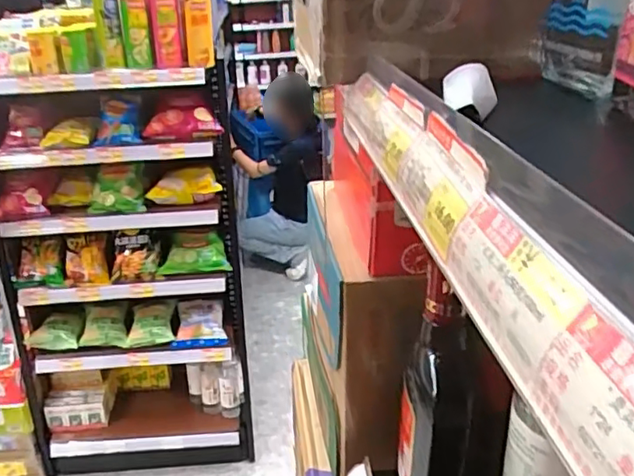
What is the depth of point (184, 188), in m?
1.639
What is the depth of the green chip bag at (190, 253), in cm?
178.1
